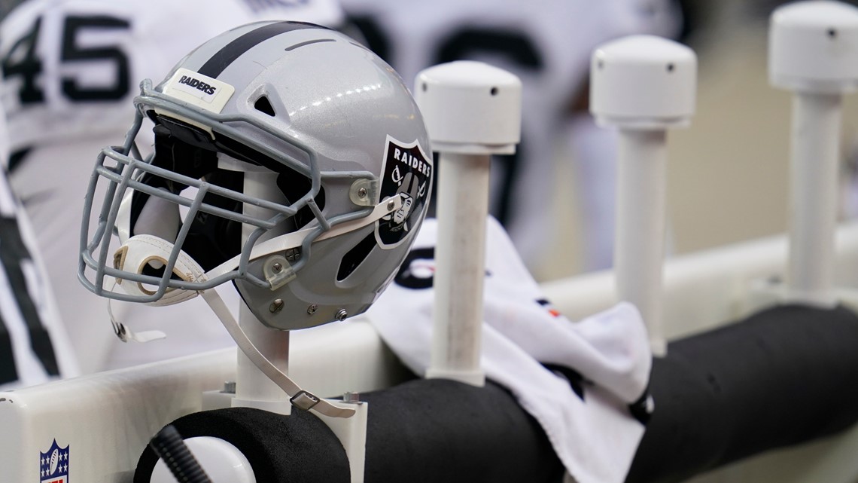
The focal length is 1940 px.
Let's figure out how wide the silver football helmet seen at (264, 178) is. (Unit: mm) 248 millimetres
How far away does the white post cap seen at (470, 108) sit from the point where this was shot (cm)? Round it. 187 centimetres
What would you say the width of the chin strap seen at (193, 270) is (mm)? 73 millimetres
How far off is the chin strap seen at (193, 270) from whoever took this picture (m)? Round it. 1.55 metres
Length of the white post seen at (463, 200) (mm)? 310 millimetres
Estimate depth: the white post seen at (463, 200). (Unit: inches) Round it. 75 inches
